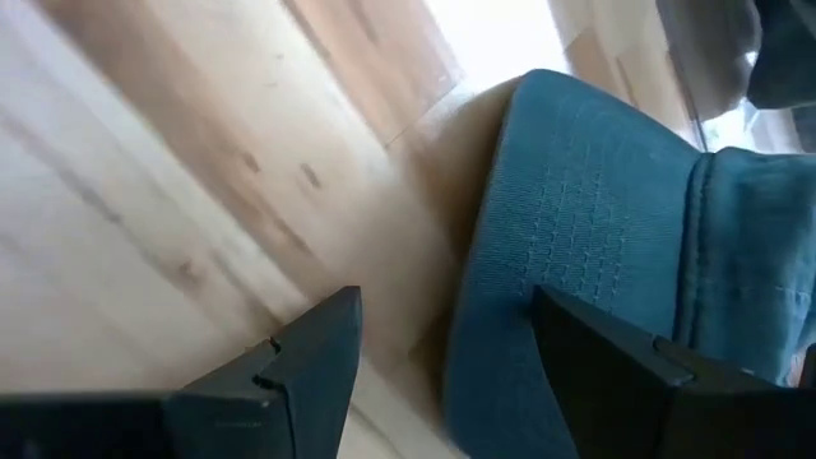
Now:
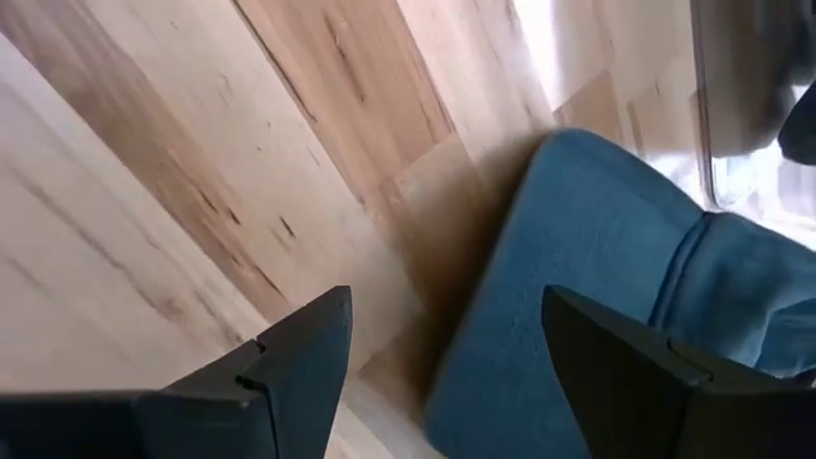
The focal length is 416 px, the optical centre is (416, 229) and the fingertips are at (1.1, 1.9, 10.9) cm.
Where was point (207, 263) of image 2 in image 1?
[224, 219]
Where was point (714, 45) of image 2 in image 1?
[673, 9]
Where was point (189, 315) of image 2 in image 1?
[205, 281]
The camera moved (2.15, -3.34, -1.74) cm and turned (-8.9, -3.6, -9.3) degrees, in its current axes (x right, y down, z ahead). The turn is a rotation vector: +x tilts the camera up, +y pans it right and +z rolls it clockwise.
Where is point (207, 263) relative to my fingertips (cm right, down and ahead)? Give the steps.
In image 1: (224, 219)
Lens distortion: small
Without the rotation = (224, 219) rotated by (8.9, 3.6, 9.3) degrees = (260, 126)
Disparity in y = 126 − 263 = -137 px
Pixels from centre = 126 − 229 = -103 px
Depth = (focal length × move down − pixels from centre × move ahead) / disparity = (416 × (-3.34) − (-103) × (-1.74)) / (-137) = (-1389.44 − 179.22) / (-137) = -1568.66 / (-137) = 11.5 cm
Right of the camera = (x − centre x) × depth / focal length = (207 − 416) × 11.5 / 416 = -5.8 cm
Down from the camera = (y − centre y) × depth / focal length = (263 − 229) × 11.5 / 416 = 0.9 cm
From the fingertips = (right, down, depth) − fingertips = (-5.8, 0.9, 11.5) − (1.1, 1.9, 10.9) = (-6.9, -1.0, 0.6) cm
Would closing now pinch that exact spot? no
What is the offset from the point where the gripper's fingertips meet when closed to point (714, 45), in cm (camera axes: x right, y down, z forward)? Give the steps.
In image 1: (673, 9)
Lens distortion: small
Without the rotation = (673, 9) rotated by (8.9, 3.6, 9.3) degrees = (782, -39)
Disparity in y = -39 − 45 = -84 px
Pixels from centre = -39 − 229 = -268 px
Depth = (focal length × move down − pixels from centre × move ahead) / disparity = (416 × (-3.34) − (-268) × (-1.74)) / (-84) = (-1389.44 − 466.32) / (-84) = -1855.76 / (-84) = 22.1 cm
Right of the camera ≈ 16.1 cm
Down from the camera ≈ -10.0 cm
From the fingertips = (right, down, depth) − fingertips = (16.1, -10.0, 22.1) − (1.1, 1.9, 10.9) = (15.0, -11.9, 11.2) cm
Would closing now pinch that exact spot? no
